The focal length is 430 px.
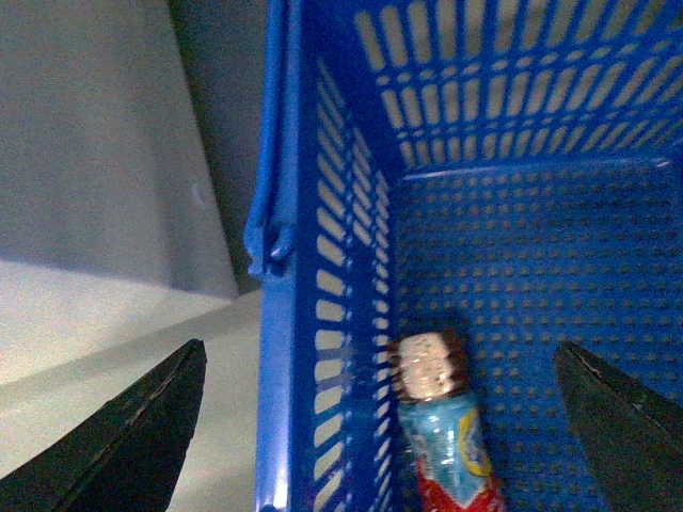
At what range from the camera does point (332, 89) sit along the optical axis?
0.265 m

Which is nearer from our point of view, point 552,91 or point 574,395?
point 574,395

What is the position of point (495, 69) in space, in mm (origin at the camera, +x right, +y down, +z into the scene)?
(100, -125, 275)

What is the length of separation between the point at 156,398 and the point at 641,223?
38.8cm

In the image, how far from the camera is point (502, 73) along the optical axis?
0.898ft

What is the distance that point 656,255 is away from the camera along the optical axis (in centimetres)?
33.4

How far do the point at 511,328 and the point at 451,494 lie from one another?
138 millimetres

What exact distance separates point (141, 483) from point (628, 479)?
0.087 meters

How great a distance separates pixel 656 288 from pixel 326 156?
0.925 ft

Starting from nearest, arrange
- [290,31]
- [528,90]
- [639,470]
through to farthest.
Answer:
[639,470] < [290,31] < [528,90]

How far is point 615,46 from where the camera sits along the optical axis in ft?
0.820

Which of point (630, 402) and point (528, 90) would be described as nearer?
point (630, 402)

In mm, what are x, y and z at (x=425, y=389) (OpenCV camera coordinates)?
(59, 91, 301)

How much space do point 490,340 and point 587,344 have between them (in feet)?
0.240

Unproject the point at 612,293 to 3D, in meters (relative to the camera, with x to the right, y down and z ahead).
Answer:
(0.216, 0.026, 0.337)

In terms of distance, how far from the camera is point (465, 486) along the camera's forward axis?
0.282 meters

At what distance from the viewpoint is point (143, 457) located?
73 millimetres

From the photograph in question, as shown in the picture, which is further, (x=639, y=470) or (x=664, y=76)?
(x=664, y=76)

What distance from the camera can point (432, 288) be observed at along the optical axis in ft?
1.217

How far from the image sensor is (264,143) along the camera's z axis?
0.193 m

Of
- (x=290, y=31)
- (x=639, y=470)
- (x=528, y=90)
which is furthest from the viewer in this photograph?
(x=528, y=90)

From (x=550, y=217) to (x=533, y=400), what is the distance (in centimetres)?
15.3

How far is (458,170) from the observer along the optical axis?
38.8 cm
